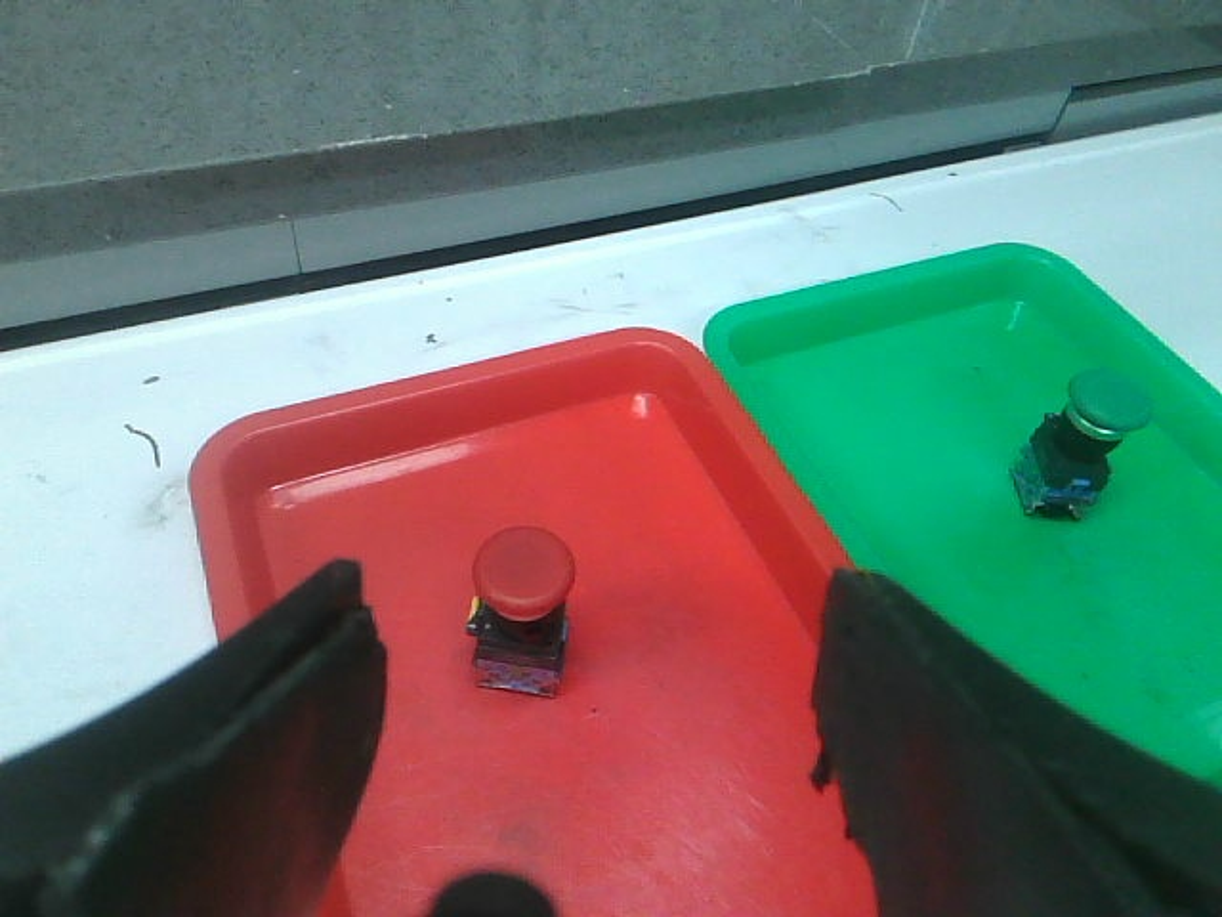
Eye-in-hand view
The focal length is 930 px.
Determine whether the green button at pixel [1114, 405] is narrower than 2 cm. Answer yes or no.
No.

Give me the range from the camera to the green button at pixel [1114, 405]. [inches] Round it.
~17 in.

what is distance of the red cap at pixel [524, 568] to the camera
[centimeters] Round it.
~35 cm.

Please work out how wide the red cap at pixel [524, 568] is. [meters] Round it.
~0.04 m.

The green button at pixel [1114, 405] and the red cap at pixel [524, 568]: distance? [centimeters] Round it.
~29 cm.

